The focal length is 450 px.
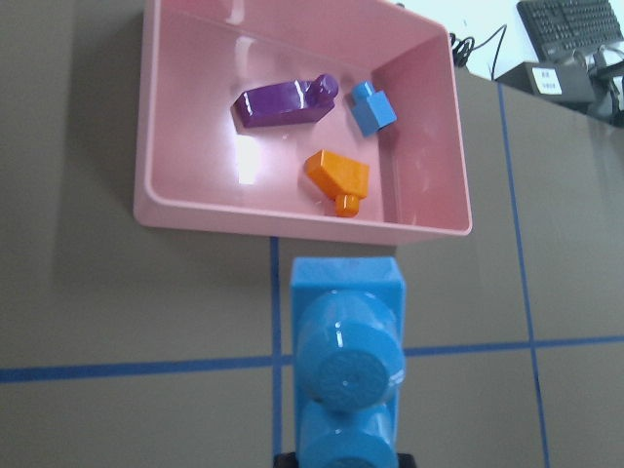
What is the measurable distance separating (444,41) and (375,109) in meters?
0.107

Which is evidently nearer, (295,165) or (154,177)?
(154,177)

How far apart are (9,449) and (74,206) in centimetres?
18.5

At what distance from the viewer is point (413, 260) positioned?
55.2 centimetres

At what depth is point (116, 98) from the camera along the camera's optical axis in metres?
0.406

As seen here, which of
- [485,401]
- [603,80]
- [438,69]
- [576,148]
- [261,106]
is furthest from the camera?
[603,80]

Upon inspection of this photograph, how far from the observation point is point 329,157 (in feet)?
1.566

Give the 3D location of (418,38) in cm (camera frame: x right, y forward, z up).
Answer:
(12.3, 52.3, 22.9)

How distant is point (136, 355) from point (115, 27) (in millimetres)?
298

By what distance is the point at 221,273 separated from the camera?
0.425 metres

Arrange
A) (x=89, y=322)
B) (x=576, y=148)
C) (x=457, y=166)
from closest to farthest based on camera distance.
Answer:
(x=89, y=322), (x=457, y=166), (x=576, y=148)

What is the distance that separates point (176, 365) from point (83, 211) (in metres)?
0.151

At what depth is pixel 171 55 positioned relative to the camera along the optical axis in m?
0.442

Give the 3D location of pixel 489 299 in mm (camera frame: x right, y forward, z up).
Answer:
(237, 607, -85)

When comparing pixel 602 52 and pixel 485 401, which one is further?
pixel 602 52

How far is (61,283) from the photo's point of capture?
0.356 metres

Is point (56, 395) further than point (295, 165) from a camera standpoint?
No

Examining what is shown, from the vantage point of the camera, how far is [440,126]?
20.06 inches

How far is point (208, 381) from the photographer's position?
1.305 feet

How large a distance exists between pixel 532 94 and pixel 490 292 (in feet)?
1.469

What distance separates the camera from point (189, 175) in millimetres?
427

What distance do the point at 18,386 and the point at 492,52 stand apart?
0.966 m

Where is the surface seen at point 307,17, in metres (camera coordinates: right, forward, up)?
(-0.005, 0.479, 0.232)
